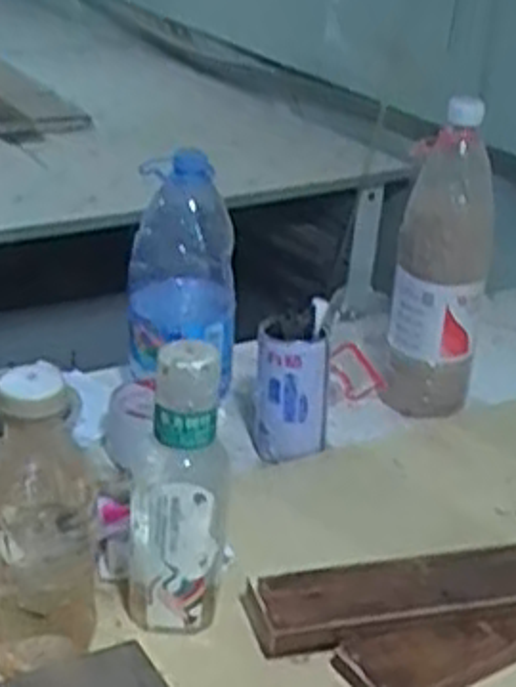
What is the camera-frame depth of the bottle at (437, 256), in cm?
104.5
